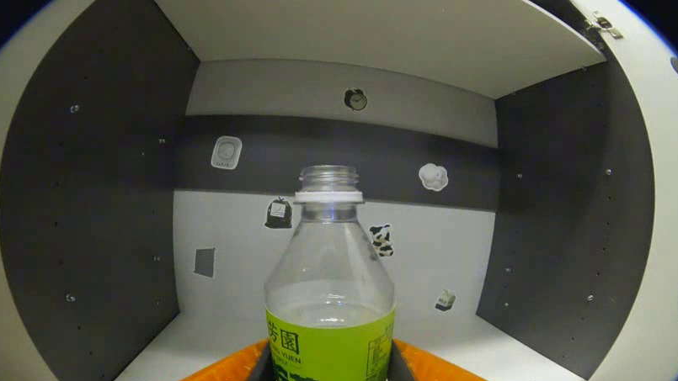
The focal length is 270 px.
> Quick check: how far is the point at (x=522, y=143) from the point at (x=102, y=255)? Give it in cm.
52.7
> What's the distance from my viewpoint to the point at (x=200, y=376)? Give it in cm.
7.7
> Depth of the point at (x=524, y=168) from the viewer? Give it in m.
0.329
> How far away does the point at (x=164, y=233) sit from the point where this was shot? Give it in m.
0.285
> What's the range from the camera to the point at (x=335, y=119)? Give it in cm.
35.4
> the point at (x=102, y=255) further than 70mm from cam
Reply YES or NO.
YES
